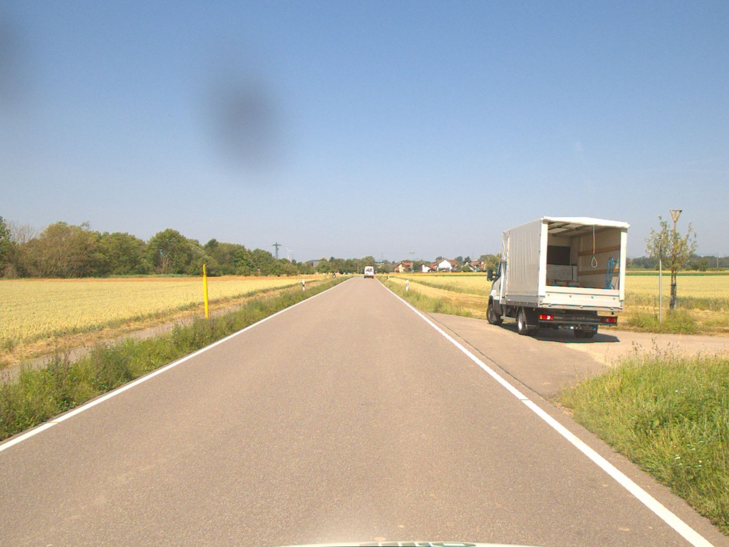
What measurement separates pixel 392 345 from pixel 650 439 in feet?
29.1

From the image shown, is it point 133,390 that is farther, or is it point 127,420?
point 133,390

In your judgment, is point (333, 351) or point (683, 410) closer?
point (683, 410)

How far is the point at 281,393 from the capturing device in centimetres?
941

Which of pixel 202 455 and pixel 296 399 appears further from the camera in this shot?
pixel 296 399

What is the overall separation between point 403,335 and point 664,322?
943cm

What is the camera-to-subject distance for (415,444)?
21.4ft

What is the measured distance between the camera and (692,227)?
2967 centimetres

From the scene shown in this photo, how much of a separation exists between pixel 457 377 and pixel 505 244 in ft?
38.4

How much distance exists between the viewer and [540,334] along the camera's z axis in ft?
63.4

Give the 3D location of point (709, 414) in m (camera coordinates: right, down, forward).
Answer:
(3.01, 1.17, 6.36)

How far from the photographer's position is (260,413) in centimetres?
801

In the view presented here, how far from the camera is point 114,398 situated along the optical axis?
956cm

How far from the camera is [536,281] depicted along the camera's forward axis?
59.4 ft

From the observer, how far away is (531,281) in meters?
18.6

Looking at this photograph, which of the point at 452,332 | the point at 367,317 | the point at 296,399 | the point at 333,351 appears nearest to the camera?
the point at 296,399

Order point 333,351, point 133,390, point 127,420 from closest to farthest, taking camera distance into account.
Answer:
point 127,420
point 133,390
point 333,351

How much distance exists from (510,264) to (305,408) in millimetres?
13744

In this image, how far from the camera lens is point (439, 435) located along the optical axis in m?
6.86

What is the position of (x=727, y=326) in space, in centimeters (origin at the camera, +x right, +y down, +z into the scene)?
(1073, 150, 2158)

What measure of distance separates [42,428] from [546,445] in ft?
16.9

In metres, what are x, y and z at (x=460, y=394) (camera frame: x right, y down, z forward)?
(1.19, 1.44, 9.10)

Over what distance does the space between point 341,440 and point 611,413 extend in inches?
117
